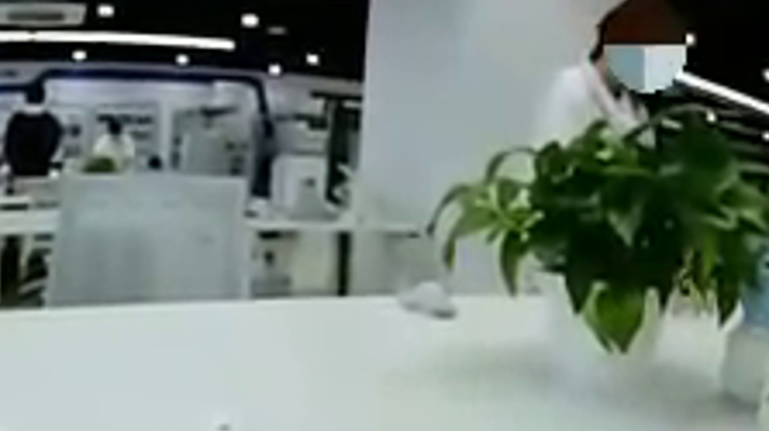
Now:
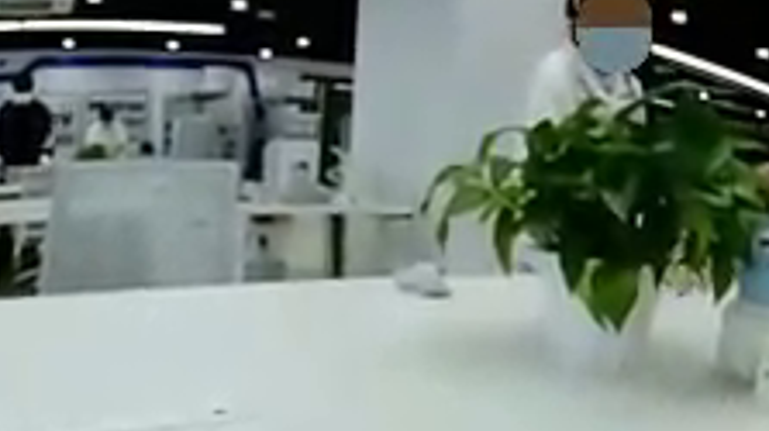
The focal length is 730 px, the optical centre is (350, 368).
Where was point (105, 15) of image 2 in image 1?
[115, 28]
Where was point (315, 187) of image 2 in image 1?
[322, 204]
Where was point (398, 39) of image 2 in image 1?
[407, 58]
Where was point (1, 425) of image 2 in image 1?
out of view
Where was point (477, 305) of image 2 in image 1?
[482, 325]
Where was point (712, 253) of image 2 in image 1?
[716, 276]
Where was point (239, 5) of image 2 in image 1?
[250, 20]
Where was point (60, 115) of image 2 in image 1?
[70, 127]
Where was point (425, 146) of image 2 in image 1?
[432, 166]
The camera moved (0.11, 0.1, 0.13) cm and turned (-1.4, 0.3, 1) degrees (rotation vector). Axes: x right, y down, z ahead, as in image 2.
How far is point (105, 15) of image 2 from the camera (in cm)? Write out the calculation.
Same point in image 1: (115, 28)
Lens distortion: too large to triangulate
Estimated depth ≈ 456.1 cm
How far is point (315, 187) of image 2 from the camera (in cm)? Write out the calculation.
Same point in image 1: (322, 204)
Lens distortion: small
With the camera's turn undone = (322, 204) rotated by (1.4, -0.3, -1) degrees = (315, 186)
Disparity in y = 186 − 187 = -1 px, too small to triangulate
Estimated depth ≈ 347.8 cm
